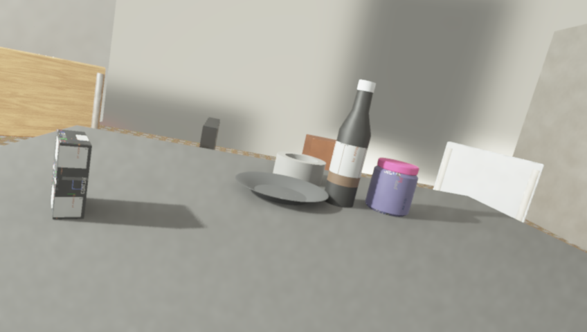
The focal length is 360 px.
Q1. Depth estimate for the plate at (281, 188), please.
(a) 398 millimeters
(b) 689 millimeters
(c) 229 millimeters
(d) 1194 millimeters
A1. (b) 689 millimeters

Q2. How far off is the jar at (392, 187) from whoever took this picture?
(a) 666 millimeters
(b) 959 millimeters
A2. (a) 666 millimeters

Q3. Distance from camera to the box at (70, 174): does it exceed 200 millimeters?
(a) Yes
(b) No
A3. (a) Yes

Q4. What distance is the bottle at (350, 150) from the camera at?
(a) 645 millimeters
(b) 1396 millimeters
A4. (a) 645 millimeters

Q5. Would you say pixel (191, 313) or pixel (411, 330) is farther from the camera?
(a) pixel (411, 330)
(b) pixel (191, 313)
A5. (a) pixel (411, 330)

